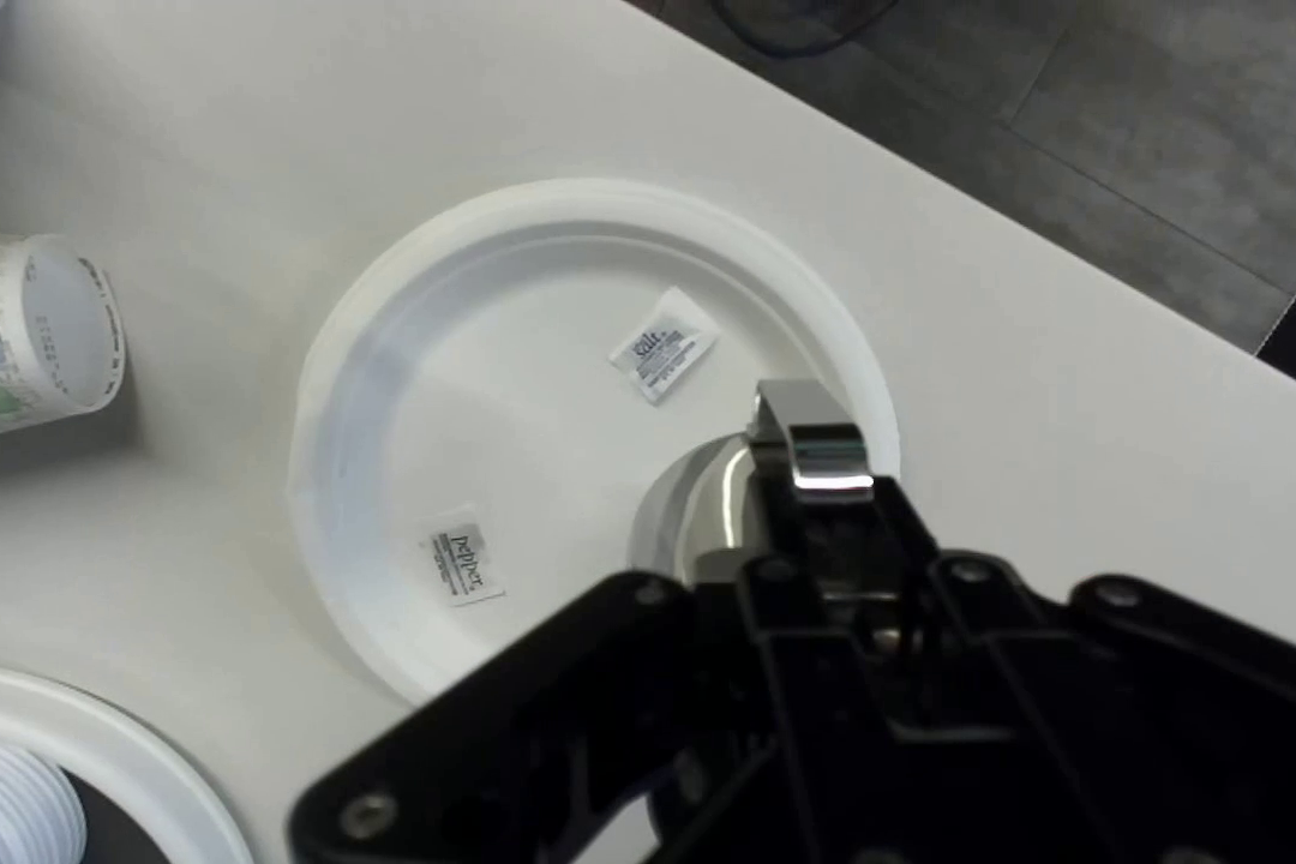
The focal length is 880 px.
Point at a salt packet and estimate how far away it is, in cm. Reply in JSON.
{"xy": [664, 348], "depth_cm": 32.7}
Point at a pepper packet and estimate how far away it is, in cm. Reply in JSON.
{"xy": [462, 558], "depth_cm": 35.0}
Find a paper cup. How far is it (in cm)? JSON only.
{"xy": [6, 325], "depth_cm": 27.0}
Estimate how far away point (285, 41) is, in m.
0.303
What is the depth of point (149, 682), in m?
0.368
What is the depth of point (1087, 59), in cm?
108.2
